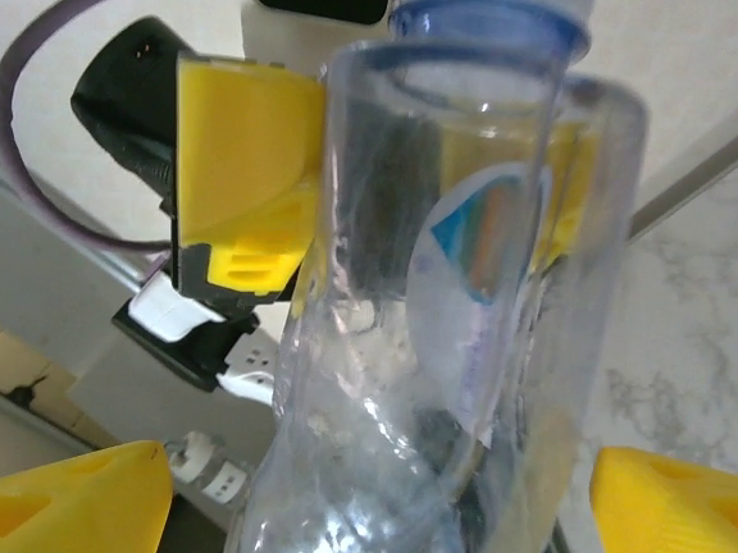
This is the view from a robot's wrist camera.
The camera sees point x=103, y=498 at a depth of 7 cm.
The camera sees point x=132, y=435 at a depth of 172 cm.
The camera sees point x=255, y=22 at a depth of 16 cm.
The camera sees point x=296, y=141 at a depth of 8 cm.
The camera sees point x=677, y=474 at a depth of 8 cm.
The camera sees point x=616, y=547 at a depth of 8 cm.
